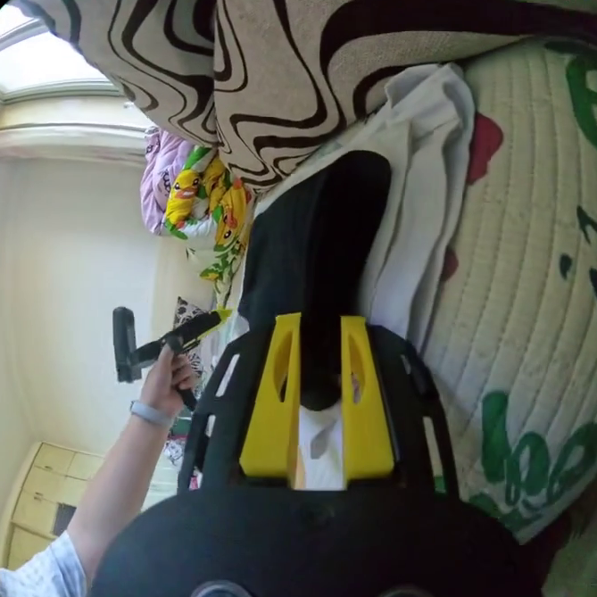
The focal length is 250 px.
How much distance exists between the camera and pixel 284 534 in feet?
0.121

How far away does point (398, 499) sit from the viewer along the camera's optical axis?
0.135ft

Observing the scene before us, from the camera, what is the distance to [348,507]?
0.135ft

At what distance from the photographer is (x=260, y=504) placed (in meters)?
0.043

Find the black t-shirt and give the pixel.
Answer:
(310, 263)

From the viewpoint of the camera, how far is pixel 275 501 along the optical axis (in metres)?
0.044

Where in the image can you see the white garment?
[418, 183]

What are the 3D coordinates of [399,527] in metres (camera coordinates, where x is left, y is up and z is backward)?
(-0.020, -0.047, -0.035)

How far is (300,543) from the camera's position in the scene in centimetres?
3.5

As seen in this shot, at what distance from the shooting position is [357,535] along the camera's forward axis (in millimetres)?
35

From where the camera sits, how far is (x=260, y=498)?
4.4 cm

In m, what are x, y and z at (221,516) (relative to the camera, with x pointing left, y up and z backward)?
(0.018, -0.046, -0.040)
